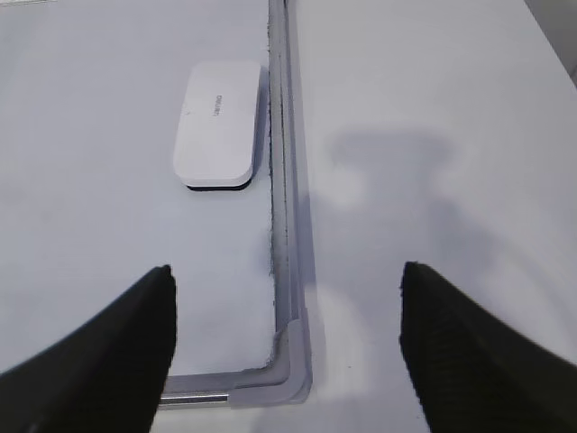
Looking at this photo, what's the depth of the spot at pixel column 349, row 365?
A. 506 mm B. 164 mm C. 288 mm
C

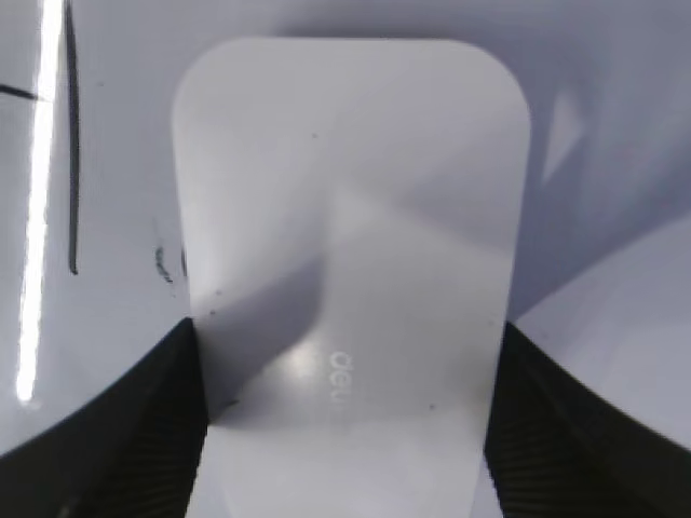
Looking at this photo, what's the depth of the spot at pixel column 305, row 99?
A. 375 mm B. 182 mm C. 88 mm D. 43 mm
C

